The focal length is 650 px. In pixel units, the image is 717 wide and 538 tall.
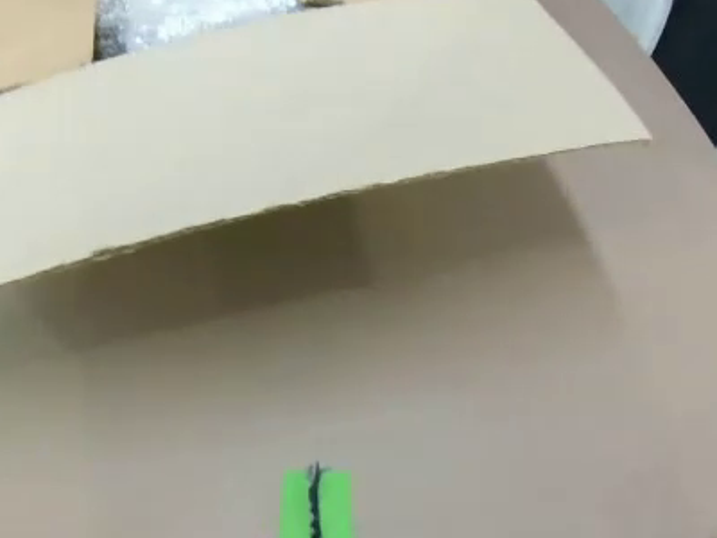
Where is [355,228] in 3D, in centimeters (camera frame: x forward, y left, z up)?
(33.7, 0.1, 2.1)

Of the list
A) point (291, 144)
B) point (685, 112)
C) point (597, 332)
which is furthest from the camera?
point (685, 112)

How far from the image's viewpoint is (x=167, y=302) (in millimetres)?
322

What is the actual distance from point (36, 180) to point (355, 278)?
0.516 ft

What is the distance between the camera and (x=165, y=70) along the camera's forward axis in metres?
0.273

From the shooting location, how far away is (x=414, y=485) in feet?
0.870

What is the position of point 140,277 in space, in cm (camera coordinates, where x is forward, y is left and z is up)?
(33.2, 11.5, -0.3)

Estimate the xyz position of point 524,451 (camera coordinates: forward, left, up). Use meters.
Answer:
(0.270, -0.074, -0.077)

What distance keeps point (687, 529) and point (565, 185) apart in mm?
186

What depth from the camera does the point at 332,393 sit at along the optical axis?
0.952ft

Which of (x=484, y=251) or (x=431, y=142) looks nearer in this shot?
(x=431, y=142)

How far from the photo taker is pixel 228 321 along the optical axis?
31.4 cm

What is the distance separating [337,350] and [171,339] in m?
0.083

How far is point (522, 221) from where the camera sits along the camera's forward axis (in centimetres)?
33.3

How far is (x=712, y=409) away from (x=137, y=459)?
270 millimetres

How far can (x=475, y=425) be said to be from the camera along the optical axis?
27.8cm

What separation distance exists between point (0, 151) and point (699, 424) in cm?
33.4

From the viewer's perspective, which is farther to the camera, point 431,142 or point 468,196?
point 468,196

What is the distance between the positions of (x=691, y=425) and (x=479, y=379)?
0.104 meters

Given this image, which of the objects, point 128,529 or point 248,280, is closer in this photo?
point 128,529

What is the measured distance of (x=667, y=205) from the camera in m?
0.333

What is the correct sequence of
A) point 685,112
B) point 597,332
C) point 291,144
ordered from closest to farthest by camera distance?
point 291,144 → point 597,332 → point 685,112

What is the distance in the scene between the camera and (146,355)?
1.006ft
